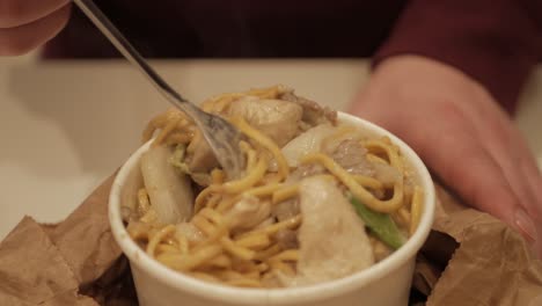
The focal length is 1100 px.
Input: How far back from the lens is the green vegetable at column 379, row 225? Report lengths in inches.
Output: 17.2
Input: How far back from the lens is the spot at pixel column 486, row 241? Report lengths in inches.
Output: 18.1
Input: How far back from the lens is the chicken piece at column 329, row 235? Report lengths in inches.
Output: 16.6
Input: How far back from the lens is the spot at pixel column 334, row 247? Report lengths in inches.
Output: 16.7
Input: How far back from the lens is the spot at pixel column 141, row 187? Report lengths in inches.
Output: 18.8
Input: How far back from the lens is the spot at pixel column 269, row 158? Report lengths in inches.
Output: 17.8
